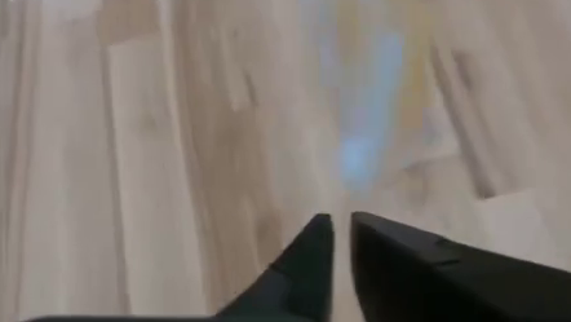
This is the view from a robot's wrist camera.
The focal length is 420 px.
Distance of the point at [467, 263] relative to the point at [355, 145]? Report lengths in mm.
Around 202 millimetres.
does the point at [379, 171] sit closer to the lens than the point at [467, 263] does
nope
distance from camera to the point at [301, 197]? Report lengths in mm.
Maybe 262 millimetres.
